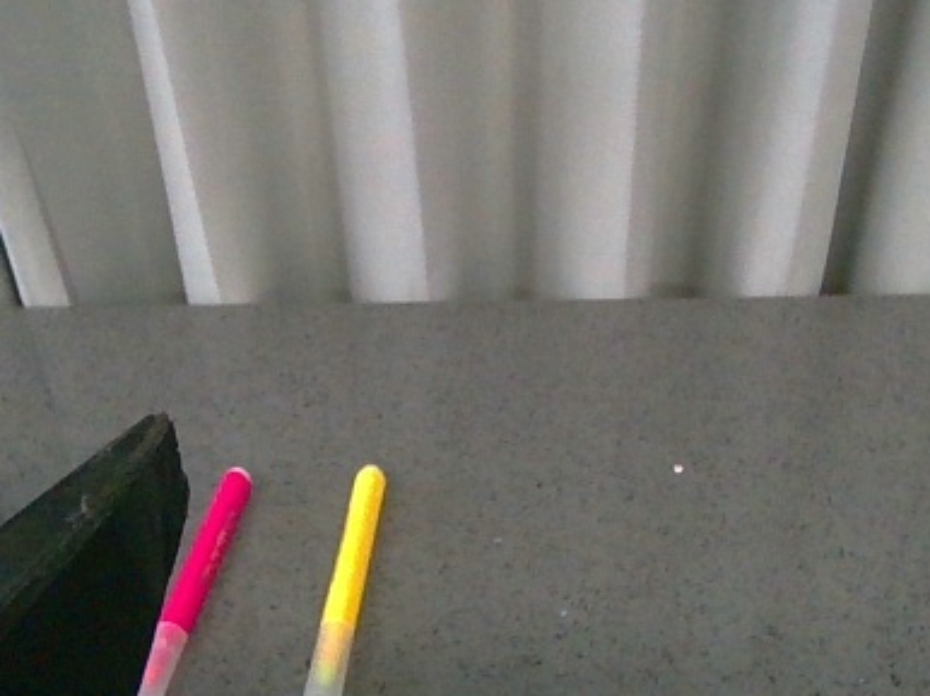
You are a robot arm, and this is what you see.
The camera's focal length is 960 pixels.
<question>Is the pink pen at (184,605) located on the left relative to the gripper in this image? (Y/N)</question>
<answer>Y</answer>
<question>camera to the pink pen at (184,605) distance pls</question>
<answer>~0.428 m</answer>
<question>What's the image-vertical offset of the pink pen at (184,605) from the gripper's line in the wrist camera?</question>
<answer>0.290 m down</answer>
